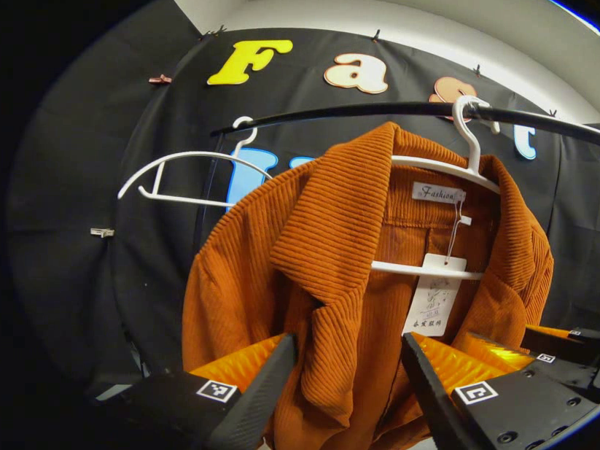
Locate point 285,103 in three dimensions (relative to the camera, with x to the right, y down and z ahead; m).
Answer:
(-0.071, -0.463, 0.692)

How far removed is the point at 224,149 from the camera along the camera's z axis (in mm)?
715

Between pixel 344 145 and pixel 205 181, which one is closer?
pixel 344 145

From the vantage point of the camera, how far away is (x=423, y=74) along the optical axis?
64.6cm

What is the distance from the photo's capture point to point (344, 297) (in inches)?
5.39

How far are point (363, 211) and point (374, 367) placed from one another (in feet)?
0.560

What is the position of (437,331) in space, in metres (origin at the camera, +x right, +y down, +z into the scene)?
(0.124, 0.116, 0.169)

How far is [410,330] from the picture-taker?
6.78 inches

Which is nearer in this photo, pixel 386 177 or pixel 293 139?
pixel 386 177

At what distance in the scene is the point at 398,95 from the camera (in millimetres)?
656

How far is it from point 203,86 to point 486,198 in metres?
1.019

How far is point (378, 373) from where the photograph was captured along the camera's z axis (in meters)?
0.175

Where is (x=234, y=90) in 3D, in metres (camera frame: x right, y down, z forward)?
(-0.276, -0.556, 0.713)

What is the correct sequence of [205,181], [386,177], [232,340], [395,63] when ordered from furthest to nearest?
1. [395,63]
2. [205,181]
3. [232,340]
4. [386,177]

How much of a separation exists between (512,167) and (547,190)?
222 mm

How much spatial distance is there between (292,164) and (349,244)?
59.8 cm

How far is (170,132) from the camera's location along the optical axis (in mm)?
751

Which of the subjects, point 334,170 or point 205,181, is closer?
point 334,170

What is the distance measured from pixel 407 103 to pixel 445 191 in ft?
0.385

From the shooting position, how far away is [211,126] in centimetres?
72.6

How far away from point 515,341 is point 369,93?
85.0cm

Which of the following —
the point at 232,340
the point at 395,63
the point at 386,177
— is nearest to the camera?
the point at 386,177

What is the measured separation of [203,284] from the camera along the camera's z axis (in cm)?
16.7
